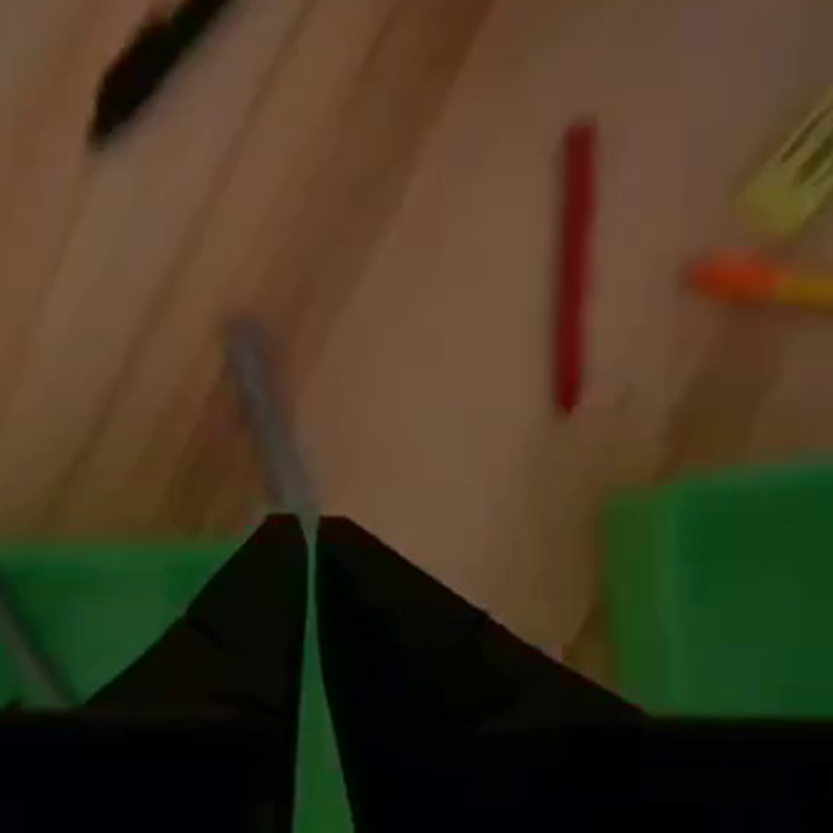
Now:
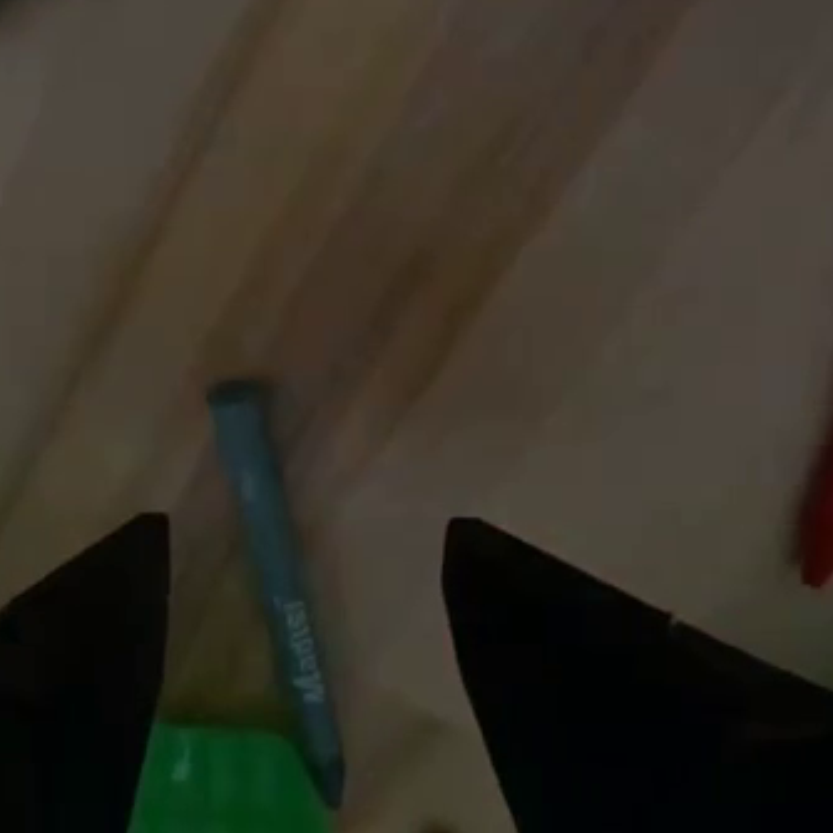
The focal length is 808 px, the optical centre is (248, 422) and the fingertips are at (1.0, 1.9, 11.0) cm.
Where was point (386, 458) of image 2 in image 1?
[323, 361]
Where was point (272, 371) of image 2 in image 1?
[256, 316]
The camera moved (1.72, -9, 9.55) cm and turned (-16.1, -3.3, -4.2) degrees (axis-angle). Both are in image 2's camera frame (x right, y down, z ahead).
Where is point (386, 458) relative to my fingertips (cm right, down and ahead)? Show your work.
Same point in image 1: (323, 361)
Lens distortion: small
Without the rotation = (323, 361) rotated by (16.1, 3.3, 4.2) degrees = (390, 128)
Shift in y = 128 - 458 = -330 px
Pixels from centre = 128 - 422 = -294 px
Depth = (focal length * move down - pixels from centre * move ahead) / shift = (808 * (-9) - (-294) * 9.55) / (-330) = (-7272 - (-2807.7)) / (-330) = -4464.3 / (-330) = 13.5 cm
Right of the camera = (x - centre x) * depth / focal length = (386 - 248) * 13.5 / 808 = 2.3 cm
Down from the camera = (y - centre y) * depth / focal length = (458 - 422) * 13.5 / 808 = 0.6 cm
From the fingertips = (right, down, depth) - fingertips = (2.3, 0.6, 13.5) - (1.0, 1.9, 11.0) = (1.3, -1.3, 2.5) cm
Between the fingers? no
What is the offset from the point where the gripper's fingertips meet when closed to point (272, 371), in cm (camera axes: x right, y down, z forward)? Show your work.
Same point in image 1: (256, 316)
Lens distortion: small
Without the rotation = (256, 316) rotated by (16.1, 3.3, 4.2) degrees = (323, 72)
Shift in y = 72 - 371 = -299 px
Pixels from centre = 72 - 422 = -350 px
Depth = (focal length * move down - pixels from centre * move ahead) / shift = (808 * (-9) - (-350) * 9.55) / (-299) = (-7272 - (-3342.5)) / (-299) = -3929.5 / (-299) = 13.1 cm
Right of the camera = (x - centre x) * depth / focal length = (272 - 248) * 13.1 / 808 = 0.4 cm
Down from the camera = (y - centre y) * depth / focal length = (371 - 422) * 13.1 / 808 = -0.8 cm
From the fingertips = (right, down, depth) - fingertips = (0.4, -0.8, 13.1) - (1.0, 1.9, 11.0) = (-0.6, -2.7, 2.1) cm
Between the fingers? no
